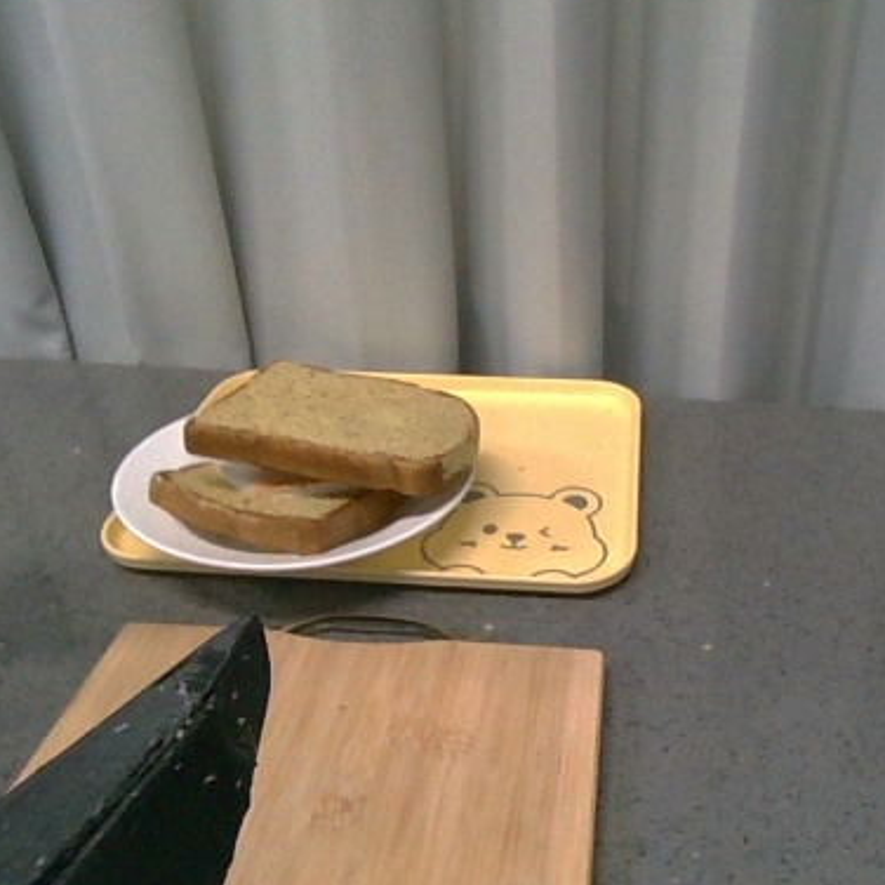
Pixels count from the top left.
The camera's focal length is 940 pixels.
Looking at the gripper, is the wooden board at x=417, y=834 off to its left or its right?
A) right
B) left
B) left

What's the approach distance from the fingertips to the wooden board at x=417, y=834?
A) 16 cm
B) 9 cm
A) 16 cm

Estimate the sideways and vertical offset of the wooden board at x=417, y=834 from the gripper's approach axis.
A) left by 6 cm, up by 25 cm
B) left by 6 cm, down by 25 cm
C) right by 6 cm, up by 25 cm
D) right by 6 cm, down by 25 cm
B) left by 6 cm, down by 25 cm

